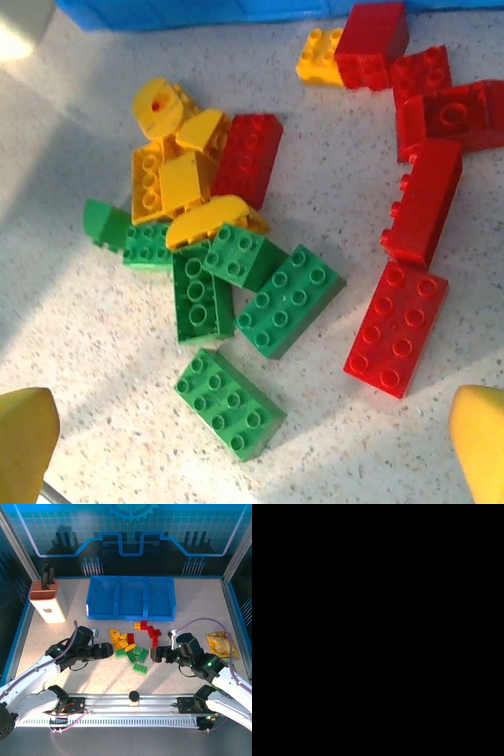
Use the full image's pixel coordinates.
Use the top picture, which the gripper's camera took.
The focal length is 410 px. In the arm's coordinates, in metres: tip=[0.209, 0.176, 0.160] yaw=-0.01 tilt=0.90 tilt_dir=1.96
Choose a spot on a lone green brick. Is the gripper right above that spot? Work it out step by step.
Lone green brick: at (229, 404)
Going straight down, the gripper lands at: (377, 405)
Gap right in the image ≈ -0.078 m
Gap up in the image ≈ 0.001 m
Image right, in the arm's axes = (cos(yaw), sin(yaw)) = (cos(-0.01), sin(-0.01)) = (1.000, -0.010)
Image up, in the arm's axes = (-sin(yaw), cos(yaw)) = (0.010, 1.000)
Move = gap right × image right + gap up × image up = -0.078 × (1.000, -0.010) + 0.001 × (0.010, 1.000) = (-0.078, 0.002) m
Target = tip + move = (0.209, 0.176) + (-0.078, 0.002) = (0.131, 0.178) m
Length of the move = √((-0.078)² + 0.002²) = 0.078 m
Lined up (within 0.02 m)? 0.078 ≥ 0.02, so no
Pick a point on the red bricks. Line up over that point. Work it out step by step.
Red bricks: at (413, 210)
Going straight down, the gripper lands at: (377, 405)
Gap right in the image ≈ 0.034 m
Gap up in the image ≈ 0.092 m
Image right, in the arm's axes = (cos(yaw), sin(yaw)) = (cos(-0.01), sin(-0.01)) = (1.000, -0.010)
Image up, in the arm's axes = (-sin(yaw), cos(yaw)) = (0.010, 1.000)
Move = gap right × image right + gap up × image up = 0.034 × (1.000, -0.010) + 0.092 × (0.010, 1.000) = (0.035, 0.092) m
Target = tip + move = (0.209, 0.176) + (0.035, 0.092) = (0.244, 0.268) m
Length of the move = √(0.035² + 0.092²) = 0.098 m
Lined up already (within 0.02 m)? 0.098 ≥ 0.02, so no
